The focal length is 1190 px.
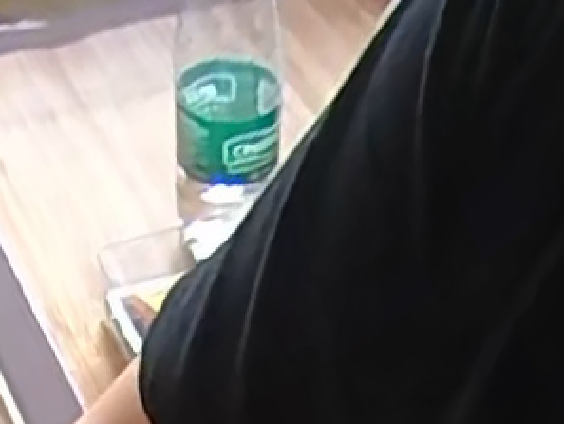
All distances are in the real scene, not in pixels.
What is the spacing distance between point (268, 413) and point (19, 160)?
820mm

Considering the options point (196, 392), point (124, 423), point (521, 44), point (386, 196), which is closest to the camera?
point (521, 44)

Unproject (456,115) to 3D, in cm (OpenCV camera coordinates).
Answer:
(4.3, -2.4, 29.5)

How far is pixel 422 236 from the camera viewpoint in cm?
30.5

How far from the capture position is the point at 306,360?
1.142 ft

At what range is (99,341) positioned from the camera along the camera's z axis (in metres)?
0.958

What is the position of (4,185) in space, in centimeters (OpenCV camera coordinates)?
(-25.4, -2.4, 107.9)

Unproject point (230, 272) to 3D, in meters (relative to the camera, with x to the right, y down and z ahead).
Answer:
(-0.016, 0.019, 0.374)

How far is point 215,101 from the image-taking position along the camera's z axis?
1.004 meters

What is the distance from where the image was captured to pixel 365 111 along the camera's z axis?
32.3 cm

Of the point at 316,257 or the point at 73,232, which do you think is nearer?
the point at 316,257

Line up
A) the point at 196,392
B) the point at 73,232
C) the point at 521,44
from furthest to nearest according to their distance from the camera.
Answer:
the point at 73,232
the point at 196,392
the point at 521,44

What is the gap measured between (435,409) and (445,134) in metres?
0.070

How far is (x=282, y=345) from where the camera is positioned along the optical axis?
35.4 centimetres

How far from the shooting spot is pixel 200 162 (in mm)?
973

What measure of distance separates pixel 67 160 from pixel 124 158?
70 millimetres

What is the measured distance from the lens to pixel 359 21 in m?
1.357

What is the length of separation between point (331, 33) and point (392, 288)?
3.326ft

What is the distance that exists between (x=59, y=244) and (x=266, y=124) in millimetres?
345

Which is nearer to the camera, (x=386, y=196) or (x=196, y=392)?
(x=386, y=196)

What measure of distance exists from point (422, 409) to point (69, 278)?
37.32 inches

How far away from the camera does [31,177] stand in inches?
44.88
